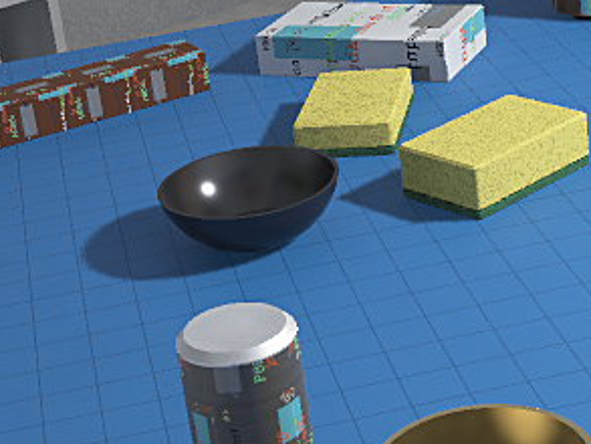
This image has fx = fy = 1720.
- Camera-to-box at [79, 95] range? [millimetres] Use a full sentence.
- The box at [79, 95] has a depth from the camera of 1388 millimeters.
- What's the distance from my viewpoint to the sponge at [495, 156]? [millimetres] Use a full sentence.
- Along the camera's viewing axis, the sponge at [495, 156] is 1125 millimeters out.
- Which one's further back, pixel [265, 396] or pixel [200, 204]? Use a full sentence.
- Of pixel [265, 396] and pixel [200, 204], the one with the larger depth is pixel [200, 204].
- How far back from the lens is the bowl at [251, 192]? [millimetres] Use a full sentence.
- In camera coordinates, the bowl at [251, 192] has a depth of 1189 millimeters.
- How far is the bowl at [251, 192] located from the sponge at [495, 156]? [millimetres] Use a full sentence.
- The segment joining the bowl at [251, 192] and the sponge at [495, 156] has a length of 176 millimeters.
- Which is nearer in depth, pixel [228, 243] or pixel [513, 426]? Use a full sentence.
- Of the two, pixel [228, 243] and pixel [513, 426], the one nearest the camera is pixel [513, 426].
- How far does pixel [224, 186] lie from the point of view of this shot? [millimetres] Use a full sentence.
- The camera is separated from pixel [224, 186] by 1188 millimeters.
